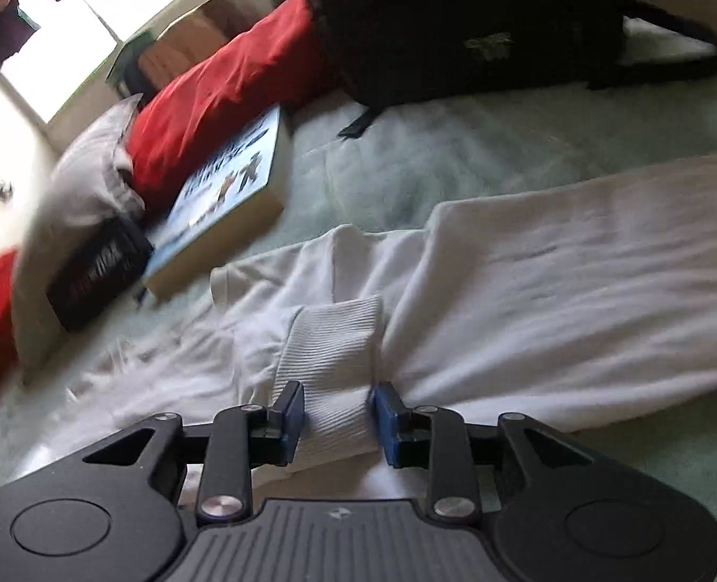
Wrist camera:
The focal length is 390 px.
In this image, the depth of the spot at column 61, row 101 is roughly 178 centimeters.
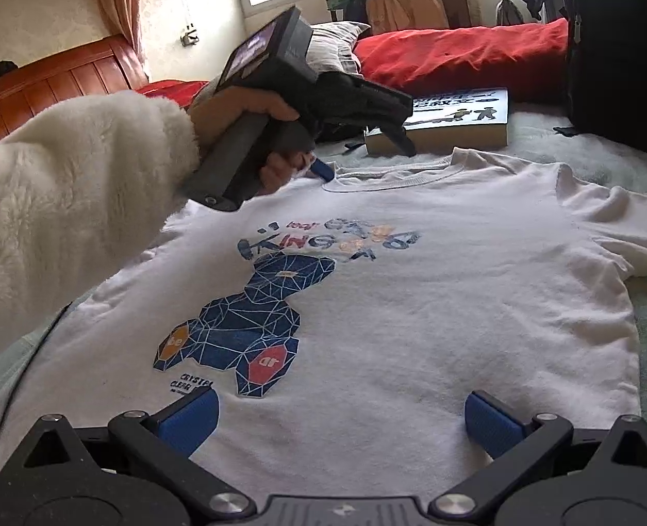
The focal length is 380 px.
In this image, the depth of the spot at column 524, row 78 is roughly 57 centimeters.
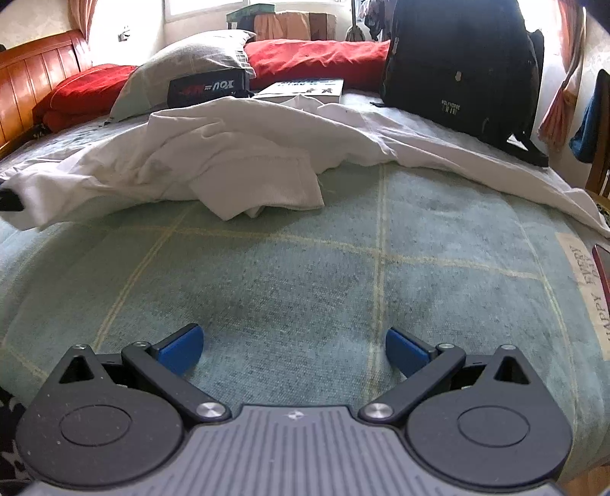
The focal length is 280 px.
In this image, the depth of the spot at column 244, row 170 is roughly 21 centimeters.
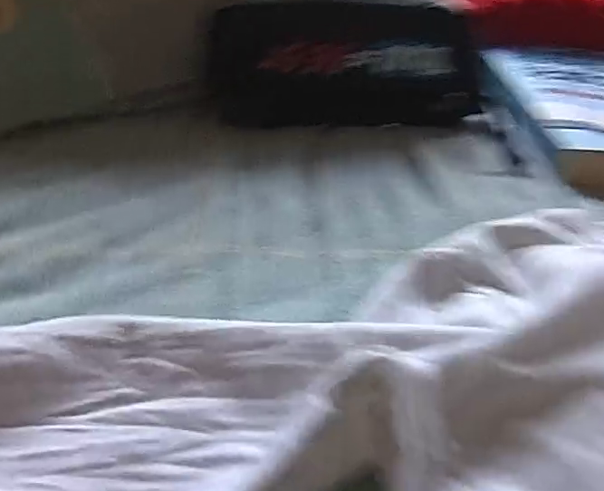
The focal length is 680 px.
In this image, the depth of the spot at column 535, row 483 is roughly 21 centimeters.
